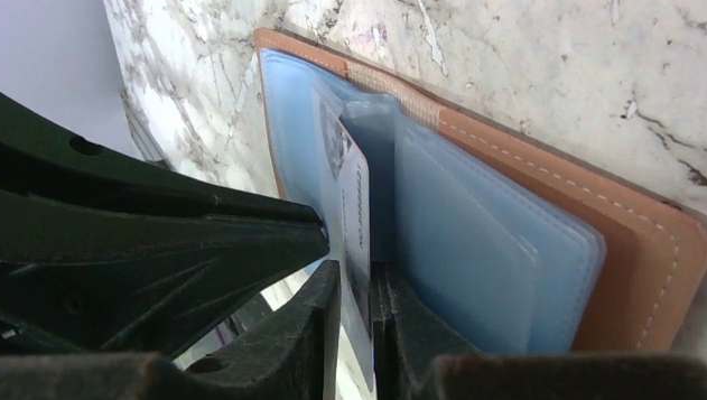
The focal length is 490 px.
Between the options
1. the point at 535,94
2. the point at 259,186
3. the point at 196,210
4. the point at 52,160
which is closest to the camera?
the point at 535,94

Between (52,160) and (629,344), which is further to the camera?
(52,160)

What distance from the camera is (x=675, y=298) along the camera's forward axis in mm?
74

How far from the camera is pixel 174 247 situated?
146 mm

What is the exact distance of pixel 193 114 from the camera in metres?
0.343

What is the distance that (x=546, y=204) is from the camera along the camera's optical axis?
90 millimetres

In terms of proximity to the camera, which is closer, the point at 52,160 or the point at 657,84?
the point at 657,84

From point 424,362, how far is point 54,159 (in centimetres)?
12.4

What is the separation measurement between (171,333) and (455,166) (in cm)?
12.0

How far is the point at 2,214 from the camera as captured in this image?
123 millimetres

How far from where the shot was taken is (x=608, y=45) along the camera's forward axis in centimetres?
7.6

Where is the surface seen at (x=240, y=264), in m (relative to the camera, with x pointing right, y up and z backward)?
(-0.038, -0.022, -0.165)

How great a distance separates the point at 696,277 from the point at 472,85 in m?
0.057

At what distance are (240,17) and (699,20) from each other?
7.30 inches

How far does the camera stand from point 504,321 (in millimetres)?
104

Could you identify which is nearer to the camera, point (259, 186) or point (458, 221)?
point (458, 221)

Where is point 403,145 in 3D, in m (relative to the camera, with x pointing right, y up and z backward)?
(0.013, 0.014, -0.122)

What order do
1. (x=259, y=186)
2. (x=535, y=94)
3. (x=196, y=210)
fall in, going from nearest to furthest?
(x=535, y=94), (x=196, y=210), (x=259, y=186)

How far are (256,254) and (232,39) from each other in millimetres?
115

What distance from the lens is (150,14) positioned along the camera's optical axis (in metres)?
0.365

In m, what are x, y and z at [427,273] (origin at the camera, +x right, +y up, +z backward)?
(0.020, -0.020, -0.127)

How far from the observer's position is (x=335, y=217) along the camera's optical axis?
0.504 ft

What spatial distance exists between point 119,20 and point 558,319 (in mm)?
540
